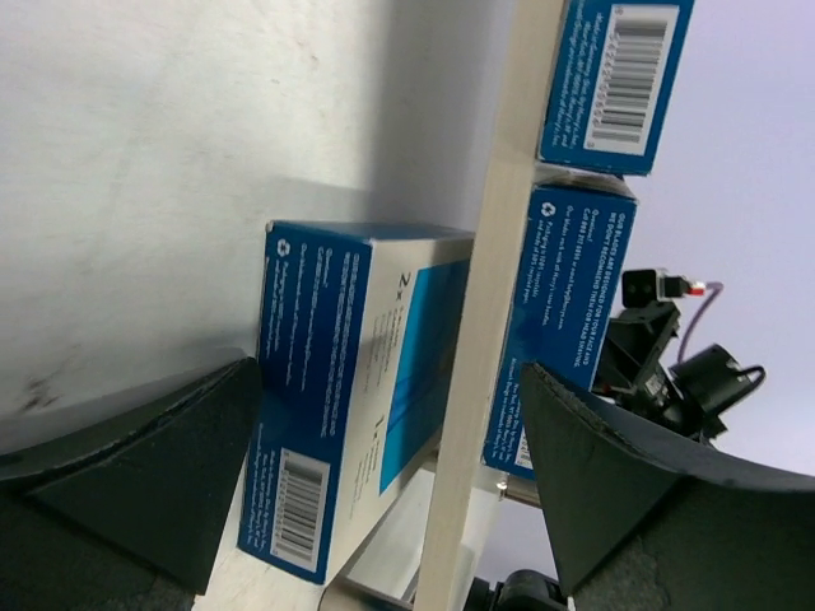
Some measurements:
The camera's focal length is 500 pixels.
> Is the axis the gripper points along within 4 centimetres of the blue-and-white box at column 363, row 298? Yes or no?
Yes.
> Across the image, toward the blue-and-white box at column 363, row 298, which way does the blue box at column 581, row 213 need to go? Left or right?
left
